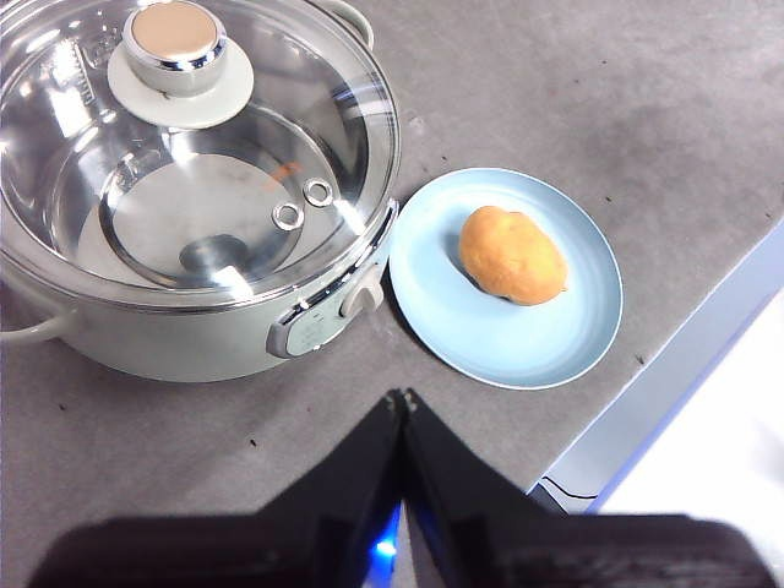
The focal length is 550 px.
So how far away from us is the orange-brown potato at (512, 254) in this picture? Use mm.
About 424 mm.
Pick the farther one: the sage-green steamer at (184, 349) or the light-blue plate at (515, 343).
The light-blue plate.
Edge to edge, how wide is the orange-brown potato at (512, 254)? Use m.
About 0.065 m.
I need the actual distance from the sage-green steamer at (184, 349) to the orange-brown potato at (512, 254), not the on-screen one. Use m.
About 0.243 m.
